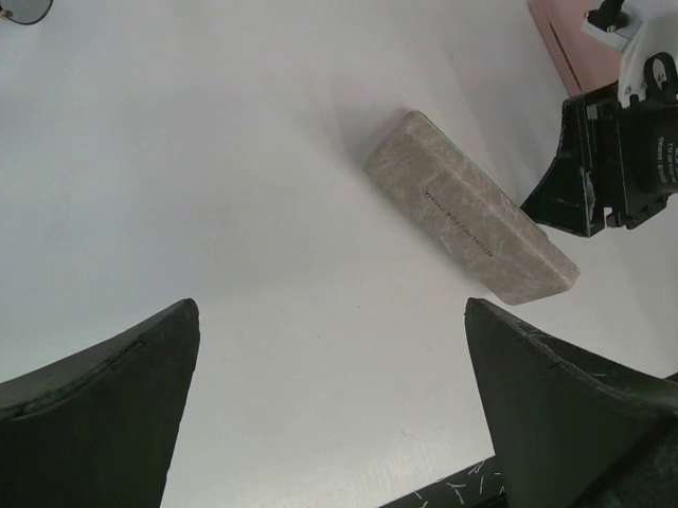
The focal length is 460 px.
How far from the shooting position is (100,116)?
0.310 meters

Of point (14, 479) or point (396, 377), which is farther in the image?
point (396, 377)

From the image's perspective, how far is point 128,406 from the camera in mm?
98

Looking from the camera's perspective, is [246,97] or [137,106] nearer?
[137,106]

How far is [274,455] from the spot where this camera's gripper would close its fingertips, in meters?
0.186

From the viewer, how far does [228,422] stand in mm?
289

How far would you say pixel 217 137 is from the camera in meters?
0.333

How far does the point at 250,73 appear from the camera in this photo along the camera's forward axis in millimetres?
355

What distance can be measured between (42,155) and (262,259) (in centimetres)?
15.6

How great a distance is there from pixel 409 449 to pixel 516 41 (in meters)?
0.400

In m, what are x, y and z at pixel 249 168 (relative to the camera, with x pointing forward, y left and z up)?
(0.335, 0.066, 0.062)

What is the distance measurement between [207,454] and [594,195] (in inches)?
12.33

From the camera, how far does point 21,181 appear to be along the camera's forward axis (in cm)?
28.4

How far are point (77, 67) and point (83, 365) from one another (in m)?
0.299

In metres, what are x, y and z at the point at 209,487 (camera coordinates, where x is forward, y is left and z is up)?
(0.276, 0.079, -0.143)

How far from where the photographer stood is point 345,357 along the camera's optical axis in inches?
12.75

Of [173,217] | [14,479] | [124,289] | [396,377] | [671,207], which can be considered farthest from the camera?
[671,207]

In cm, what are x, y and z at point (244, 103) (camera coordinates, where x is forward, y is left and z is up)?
(34.7, 7.2, 11.5)

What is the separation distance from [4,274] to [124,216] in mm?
75

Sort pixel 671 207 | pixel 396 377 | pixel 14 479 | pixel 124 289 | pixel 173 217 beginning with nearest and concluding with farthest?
pixel 14 479 < pixel 124 289 < pixel 173 217 < pixel 396 377 < pixel 671 207

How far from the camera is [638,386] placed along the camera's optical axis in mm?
77

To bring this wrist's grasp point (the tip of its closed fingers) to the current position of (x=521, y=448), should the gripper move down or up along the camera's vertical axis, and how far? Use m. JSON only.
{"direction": "down", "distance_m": 0.026}

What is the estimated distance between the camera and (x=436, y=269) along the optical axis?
0.365 metres

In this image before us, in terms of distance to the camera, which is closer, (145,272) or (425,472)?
(145,272)

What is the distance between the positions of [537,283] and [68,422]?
312mm

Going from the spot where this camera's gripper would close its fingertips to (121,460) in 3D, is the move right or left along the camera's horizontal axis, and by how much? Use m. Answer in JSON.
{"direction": "left", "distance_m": 0.043}

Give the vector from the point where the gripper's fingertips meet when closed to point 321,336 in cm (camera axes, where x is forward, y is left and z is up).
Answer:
(17.3, 1.0, -3.9)
